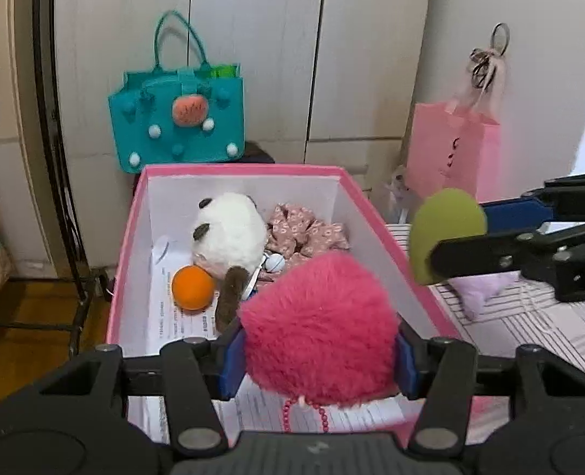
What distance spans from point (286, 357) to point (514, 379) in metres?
0.07

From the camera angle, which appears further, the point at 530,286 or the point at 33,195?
the point at 33,195

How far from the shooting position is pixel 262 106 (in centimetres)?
108.5

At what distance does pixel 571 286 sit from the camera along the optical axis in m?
0.12

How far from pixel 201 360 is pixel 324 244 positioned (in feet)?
0.93

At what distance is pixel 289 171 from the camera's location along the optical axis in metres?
0.41

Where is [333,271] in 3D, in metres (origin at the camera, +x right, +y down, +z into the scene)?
(0.015, 0.012, 0.143)

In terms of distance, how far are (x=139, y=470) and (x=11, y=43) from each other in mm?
1234

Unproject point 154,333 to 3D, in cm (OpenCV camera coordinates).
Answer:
(-12.2, 8.5, 33.6)

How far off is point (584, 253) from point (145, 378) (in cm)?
15.0

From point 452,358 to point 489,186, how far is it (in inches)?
35.14

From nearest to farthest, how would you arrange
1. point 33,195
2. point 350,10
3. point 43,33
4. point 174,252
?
1. point 174,252
2. point 43,33
3. point 350,10
4. point 33,195

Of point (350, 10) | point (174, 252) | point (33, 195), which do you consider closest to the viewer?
point (174, 252)

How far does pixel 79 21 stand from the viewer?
0.79m

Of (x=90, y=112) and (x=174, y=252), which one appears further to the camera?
(x=90, y=112)

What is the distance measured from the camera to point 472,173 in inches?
34.03

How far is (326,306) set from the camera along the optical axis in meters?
0.13

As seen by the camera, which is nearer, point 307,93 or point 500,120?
point 500,120

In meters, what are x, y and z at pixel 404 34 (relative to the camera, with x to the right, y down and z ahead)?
(0.334, -0.615, 1.078)

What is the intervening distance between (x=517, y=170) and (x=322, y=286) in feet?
2.83

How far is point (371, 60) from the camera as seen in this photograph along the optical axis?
110.0cm

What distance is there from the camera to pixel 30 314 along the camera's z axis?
3.611ft

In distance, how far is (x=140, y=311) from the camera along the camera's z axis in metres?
0.30
